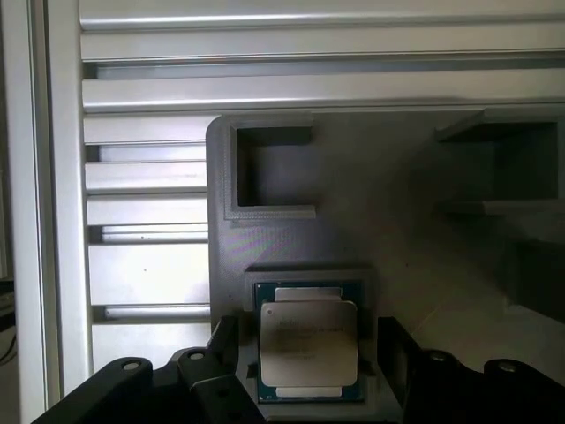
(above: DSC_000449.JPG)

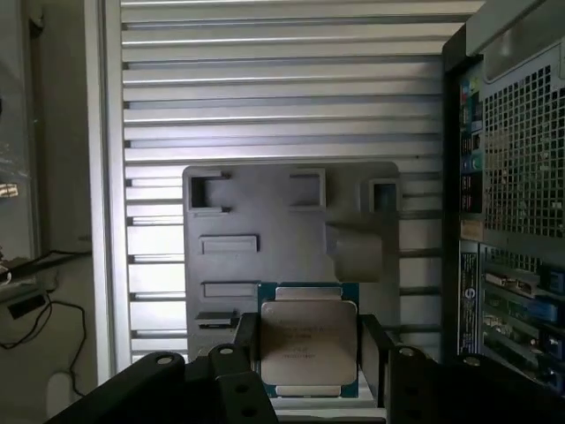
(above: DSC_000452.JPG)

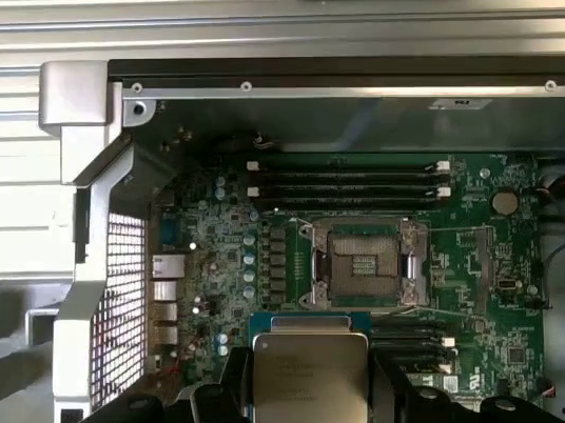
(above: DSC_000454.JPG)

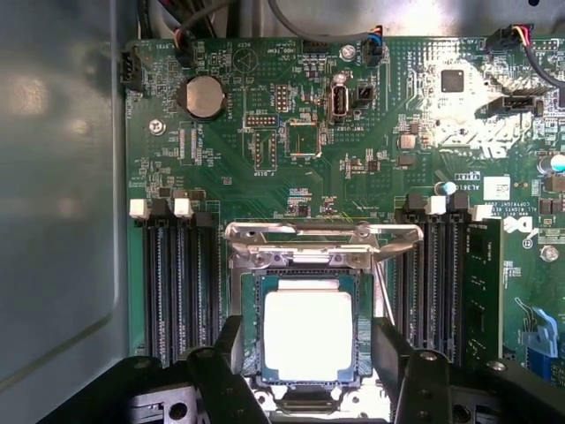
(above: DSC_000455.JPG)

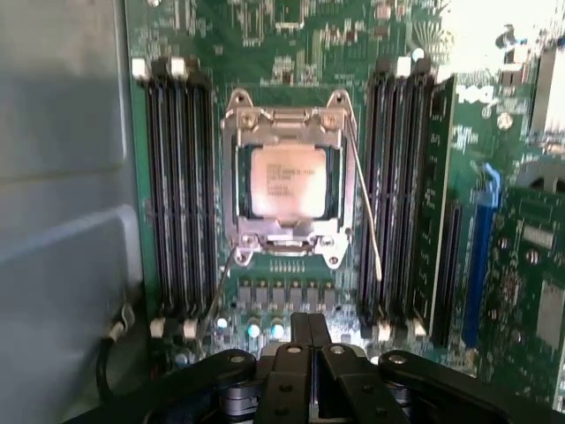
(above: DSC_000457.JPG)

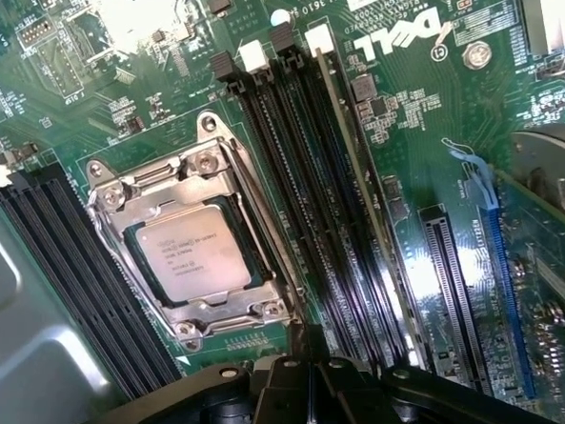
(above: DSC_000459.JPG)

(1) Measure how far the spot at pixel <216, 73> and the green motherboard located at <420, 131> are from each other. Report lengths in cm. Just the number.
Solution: 7.1
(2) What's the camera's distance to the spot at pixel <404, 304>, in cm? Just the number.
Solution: 15.5
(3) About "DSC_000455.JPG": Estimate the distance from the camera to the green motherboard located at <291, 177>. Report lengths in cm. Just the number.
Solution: 17.3
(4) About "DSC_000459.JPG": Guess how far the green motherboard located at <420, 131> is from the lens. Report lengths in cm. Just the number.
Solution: 13.2
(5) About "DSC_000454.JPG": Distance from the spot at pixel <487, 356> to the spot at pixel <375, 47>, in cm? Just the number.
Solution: 27.9
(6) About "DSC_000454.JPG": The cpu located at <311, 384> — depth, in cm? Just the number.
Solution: 13.5
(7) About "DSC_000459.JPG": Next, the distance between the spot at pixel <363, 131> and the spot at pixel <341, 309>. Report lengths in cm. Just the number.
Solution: 7.6
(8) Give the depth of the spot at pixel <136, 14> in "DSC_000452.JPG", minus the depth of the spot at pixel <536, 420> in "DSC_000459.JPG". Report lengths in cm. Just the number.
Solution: 27.3
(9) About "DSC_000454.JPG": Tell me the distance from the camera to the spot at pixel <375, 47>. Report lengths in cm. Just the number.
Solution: 37.4
